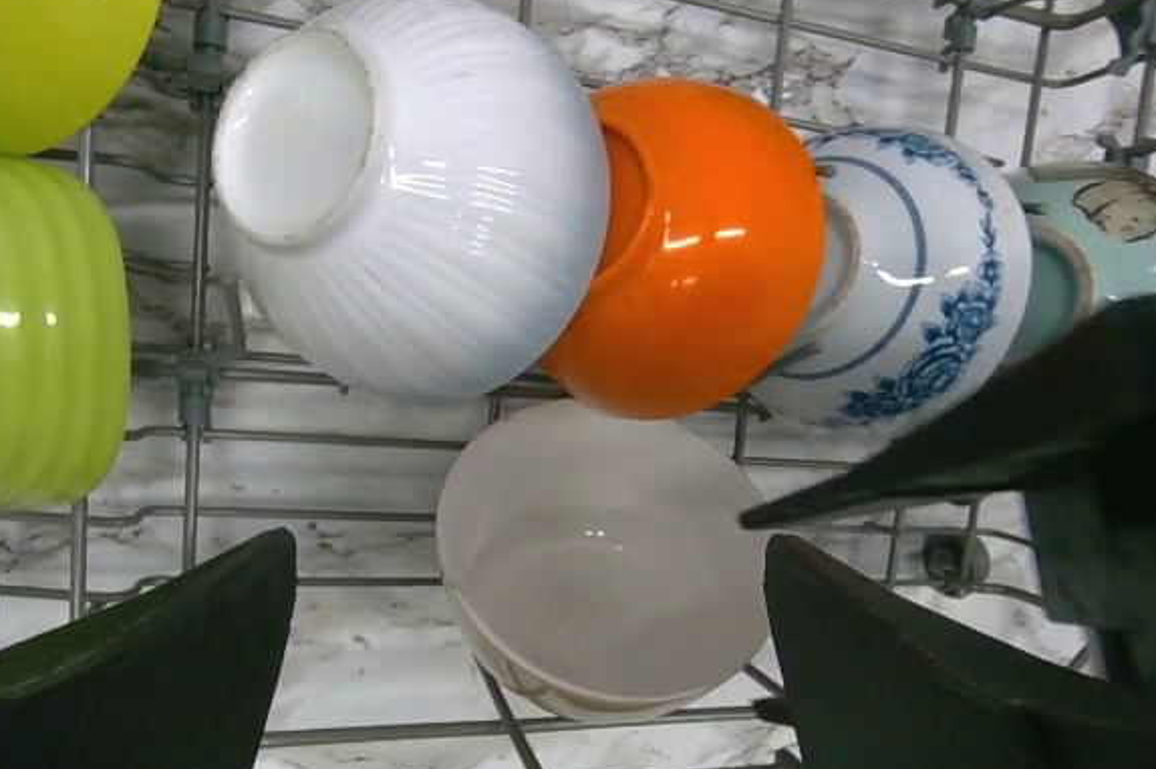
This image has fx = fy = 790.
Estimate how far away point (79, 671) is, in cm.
8.4
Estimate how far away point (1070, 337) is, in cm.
14.8
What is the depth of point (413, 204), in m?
0.188
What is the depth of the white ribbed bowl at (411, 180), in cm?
20.0
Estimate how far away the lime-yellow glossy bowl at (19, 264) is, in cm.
21.2
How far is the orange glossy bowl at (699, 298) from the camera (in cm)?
24.6
